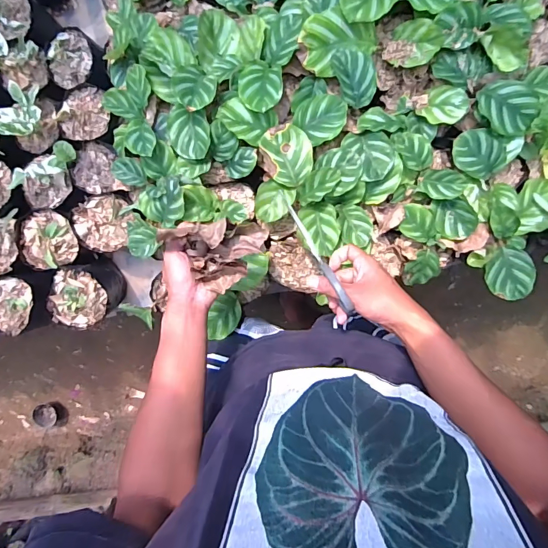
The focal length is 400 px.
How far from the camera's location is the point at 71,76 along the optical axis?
0.747 metres

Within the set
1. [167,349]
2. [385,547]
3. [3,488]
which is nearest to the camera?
[385,547]

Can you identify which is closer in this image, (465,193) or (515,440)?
(515,440)

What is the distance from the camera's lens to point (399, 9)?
67.3cm

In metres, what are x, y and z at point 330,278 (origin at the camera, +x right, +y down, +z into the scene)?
(0.071, 0.005, 0.519)

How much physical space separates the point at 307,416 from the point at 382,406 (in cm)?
7.5

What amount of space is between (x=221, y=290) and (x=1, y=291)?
548 millimetres

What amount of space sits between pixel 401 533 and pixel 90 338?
1474 millimetres

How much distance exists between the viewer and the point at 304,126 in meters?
0.706

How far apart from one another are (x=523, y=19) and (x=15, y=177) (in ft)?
3.073

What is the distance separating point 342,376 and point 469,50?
600 mm

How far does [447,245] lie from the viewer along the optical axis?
0.734 metres

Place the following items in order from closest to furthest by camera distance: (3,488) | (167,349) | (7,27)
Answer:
(167,349) → (7,27) → (3,488)

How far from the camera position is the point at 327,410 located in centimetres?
38.0

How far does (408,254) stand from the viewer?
73.9 cm

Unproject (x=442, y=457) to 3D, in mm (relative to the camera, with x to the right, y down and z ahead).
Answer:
(127, 140, 322)

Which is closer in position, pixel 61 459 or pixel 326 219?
pixel 326 219

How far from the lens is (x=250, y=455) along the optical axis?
13.69 inches

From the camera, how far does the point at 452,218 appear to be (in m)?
0.722

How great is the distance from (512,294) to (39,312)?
2.951 ft

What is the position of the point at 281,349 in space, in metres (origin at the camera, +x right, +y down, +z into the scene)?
(0.009, 0.105, 0.567)

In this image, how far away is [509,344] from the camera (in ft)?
4.822

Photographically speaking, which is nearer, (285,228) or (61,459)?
(285,228)
